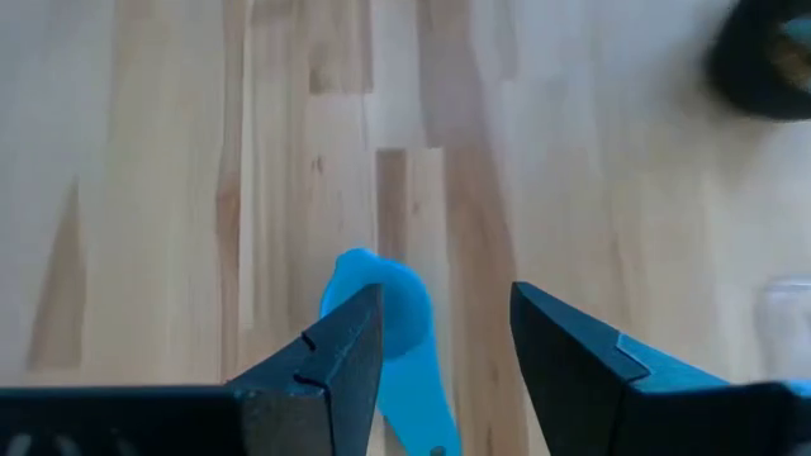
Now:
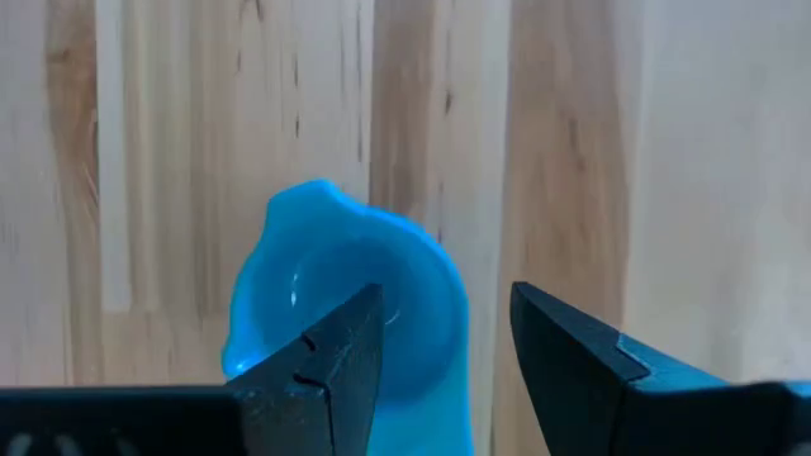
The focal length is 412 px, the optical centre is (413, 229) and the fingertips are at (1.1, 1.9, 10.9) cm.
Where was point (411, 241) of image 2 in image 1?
[404, 275]
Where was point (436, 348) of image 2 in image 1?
[420, 333]
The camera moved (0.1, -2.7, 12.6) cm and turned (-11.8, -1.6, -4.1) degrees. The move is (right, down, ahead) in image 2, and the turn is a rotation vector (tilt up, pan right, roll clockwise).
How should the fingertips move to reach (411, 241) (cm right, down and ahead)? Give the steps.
In image 1: (404, 275)
Lens distortion: small
Without the rotation = (404, 275) rotated by (11.8, 1.6, 4.1) degrees = (415, 190)
Shift in y = 190 - 241 = -51 px
Pixels from centre = 190 - 229 = -39 px
Depth = (focal length * move down - pixels from centre * move ahead) / shift = (412 * (-2.7) - (-39) * 12.6) / (-51) = (-1112.4 - (-491.4)) / (-51) = -621 / (-51) = 12.2 cm
Right of the camera = (x - centre x) * depth / focal length = (411 - 413) * 12.2 / 412 = -0.1 cm
Down from the camera = (y - centre y) * depth / focal length = (241 - 229) * 12.2 / 412 = 0.4 cm
From the fingertips = (right, down, depth) - fingertips = (-0.1, 0.4, 12.2) - (1.1, 1.9, 10.9) = (-1.2, -1.5, 1.3) cm
If I closed now, would that point be between the fingertips? no
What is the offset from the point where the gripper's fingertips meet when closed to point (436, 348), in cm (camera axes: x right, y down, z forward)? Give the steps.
In image 1: (420, 333)
Lens distortion: small
Without the rotation = (420, 333) rotated by (11.8, 1.6, 4.1) degrees = (427, 247)
Shift in y = 247 - 348 = -101 px
Pixels from centre = 247 - 229 = 18 px
Depth = (focal length * move down - pixels from centre * move ahead) / shift = (412 * (-2.7) - 18 * 12.6) / (-101) = (-1112.4 - 226.8) / (-101) = -1339.2 / (-101) = 13.3 cm
Right of the camera = (x - centre x) * depth / focal length = (436 - 413) * 13.3 / 412 = 0.7 cm
Down from the camera = (y - centre y) * depth / focal length = (348 - 229) * 13.3 / 412 = 3.8 cm
From the fingertips = (right, down, depth) - fingertips = (0.7, 3.8, 13.3) - (1.1, 1.9, 10.9) = (-0.4, 1.9, 2.4) cm
If I closed now, would that point be between the fingertips? no
